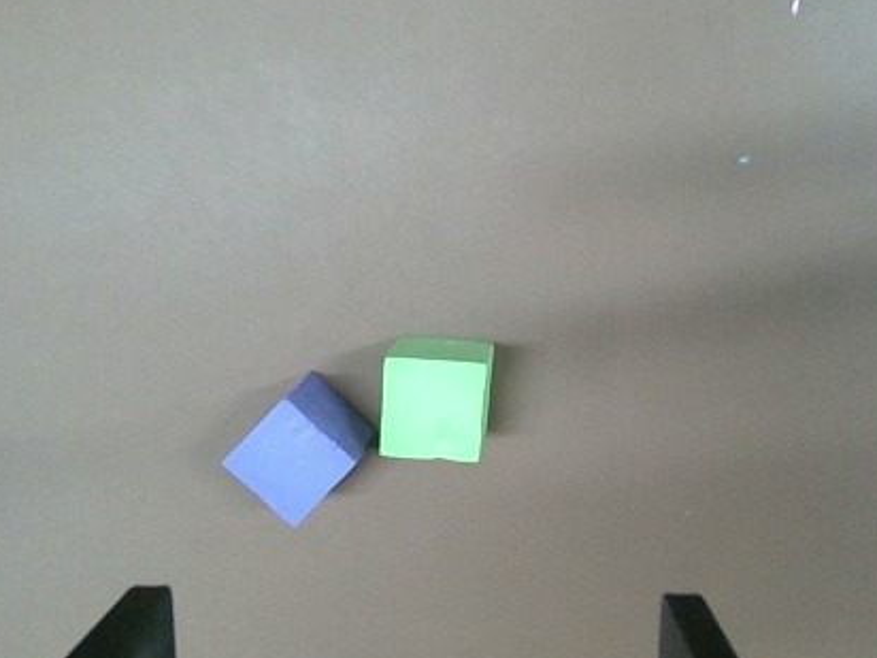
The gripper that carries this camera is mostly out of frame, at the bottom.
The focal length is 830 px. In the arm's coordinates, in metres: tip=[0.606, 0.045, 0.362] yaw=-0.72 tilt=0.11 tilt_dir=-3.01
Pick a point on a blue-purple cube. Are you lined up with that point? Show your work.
Blue-purple cube: at (309, 441)
Going straight down, the gripper lands at: (496, 322)
Gap right in the picture: about -0.109 m
Gap up in the picture: about -0.061 m
Picture right, in the arm's axes = (cos(yaw), sin(yaw)) = (cos(-0.72), sin(-0.72)) = (0.752, -0.659)
Picture up, in the arm's axes = (-sin(yaw), cos(yaw)) = (0.659, 0.752)
Move = gap right * picture right + gap up * picture up = -0.109 * (0.752, -0.659) + (-0.061) * (0.659, 0.752) = (-0.122, 0.026) m
Goal = tip + move = (0.606, 0.045) + (-0.122, 0.026) = (0.484, 0.071) m
Distance to move = sqrt((-0.122)^2 + 0.026^2) = 0.125 m
Lined up (within 0.02 m)? 0.125 >= 0.02, so no
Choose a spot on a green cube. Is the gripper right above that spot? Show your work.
Green cube: at (437, 380)
Going straight down, the gripper lands at: (496, 322)
Gap right in the picture: about -0.031 m
Gap up in the picture: about -0.023 m
Picture right, in the arm's axes = (cos(yaw), sin(yaw)) = (cos(-0.72), sin(-0.72)) = (0.752, -0.659)
Picture up, in the arm's axes = (-sin(yaw), cos(yaw)) = (0.659, 0.752)
Move = gap right * picture right + gap up * picture up = -0.031 * (0.752, -0.659) + (-0.023) * (0.659, 0.752) = (-0.038, 0.003) m
Goal = tip + move = (0.606, 0.045) + (-0.038, 0.003) = (0.568, 0.048) m
Distance to move = sqrt((-0.038)^2 + 0.003^2) = 0.038 m
Lined up (within 0.02 m)? 0.038 >= 0.02, so no
